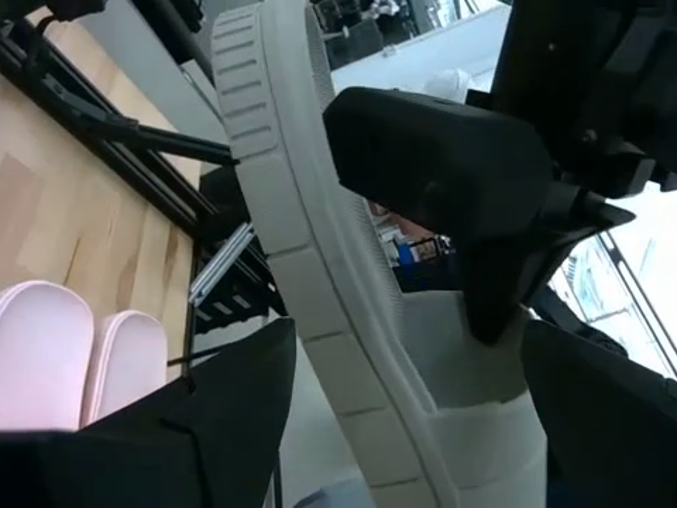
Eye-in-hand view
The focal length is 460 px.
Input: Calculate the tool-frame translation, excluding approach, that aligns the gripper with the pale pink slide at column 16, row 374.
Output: Left by 24.4 centimetres, down by 11.9 centimetres.
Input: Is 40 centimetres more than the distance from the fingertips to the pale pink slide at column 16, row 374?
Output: Yes.
